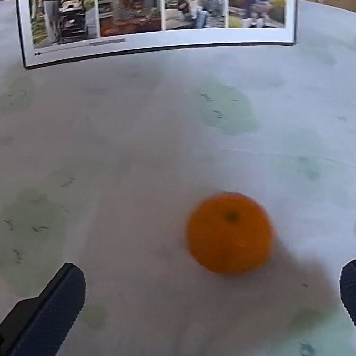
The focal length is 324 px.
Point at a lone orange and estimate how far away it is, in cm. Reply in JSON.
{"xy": [230, 232], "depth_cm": 13.3}
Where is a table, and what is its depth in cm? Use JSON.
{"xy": [137, 141], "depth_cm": 21.0}
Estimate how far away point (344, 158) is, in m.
0.21
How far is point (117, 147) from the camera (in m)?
0.20
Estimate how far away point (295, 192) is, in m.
0.19
